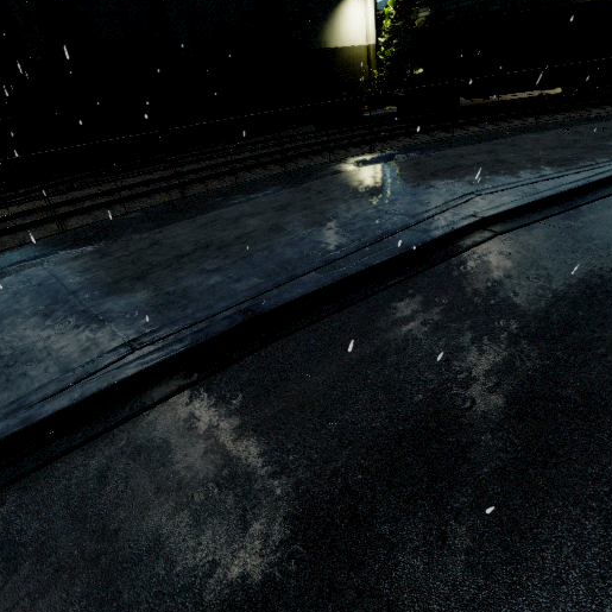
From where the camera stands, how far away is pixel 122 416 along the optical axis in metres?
4.29

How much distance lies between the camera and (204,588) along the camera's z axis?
2694 mm

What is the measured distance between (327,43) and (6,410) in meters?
37.2

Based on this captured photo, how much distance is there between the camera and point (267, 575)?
270 cm

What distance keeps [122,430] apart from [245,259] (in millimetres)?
3876

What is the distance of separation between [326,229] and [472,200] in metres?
3.41

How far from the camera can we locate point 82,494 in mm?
3552

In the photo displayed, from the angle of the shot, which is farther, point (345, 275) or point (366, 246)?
point (366, 246)

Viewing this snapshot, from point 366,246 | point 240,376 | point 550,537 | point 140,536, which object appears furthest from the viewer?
point 366,246

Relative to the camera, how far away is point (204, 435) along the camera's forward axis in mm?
3947

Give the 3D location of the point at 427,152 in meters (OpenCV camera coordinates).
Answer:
(4.74, -5.97, 14.78)

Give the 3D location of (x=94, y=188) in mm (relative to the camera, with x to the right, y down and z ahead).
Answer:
(-8850, -4938, 16459)

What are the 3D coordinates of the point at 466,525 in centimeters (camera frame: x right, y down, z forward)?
(120, 165, 277)

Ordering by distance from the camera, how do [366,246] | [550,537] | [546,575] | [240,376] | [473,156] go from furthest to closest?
[473,156] → [366,246] → [240,376] → [550,537] → [546,575]

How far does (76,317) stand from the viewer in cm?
613

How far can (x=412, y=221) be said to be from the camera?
7.67 m

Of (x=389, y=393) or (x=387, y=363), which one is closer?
(x=389, y=393)

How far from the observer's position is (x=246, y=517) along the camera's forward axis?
3104 mm

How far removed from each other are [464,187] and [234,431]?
8302mm

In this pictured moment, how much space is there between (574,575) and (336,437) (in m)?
2.00

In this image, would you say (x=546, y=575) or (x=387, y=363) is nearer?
(x=546, y=575)

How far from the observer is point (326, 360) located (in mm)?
4706

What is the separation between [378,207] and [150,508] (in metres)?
7.53
